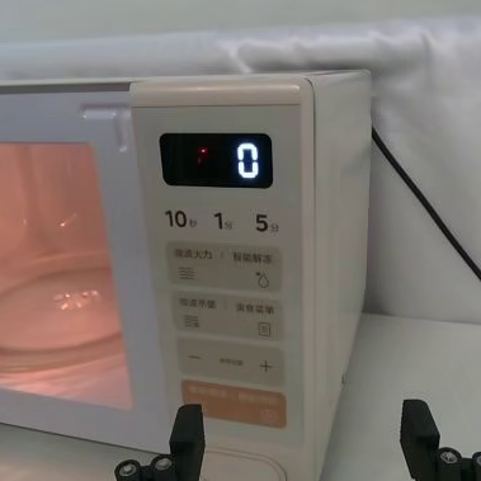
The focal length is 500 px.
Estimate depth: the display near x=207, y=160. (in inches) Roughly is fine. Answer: Estimated at 9 inches.
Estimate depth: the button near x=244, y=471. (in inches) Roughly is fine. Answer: Estimated at 11 inches.
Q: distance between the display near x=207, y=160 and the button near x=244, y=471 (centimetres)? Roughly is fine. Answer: I'd say 18 centimetres.
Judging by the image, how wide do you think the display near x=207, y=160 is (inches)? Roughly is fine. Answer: It's about 1 inch across.
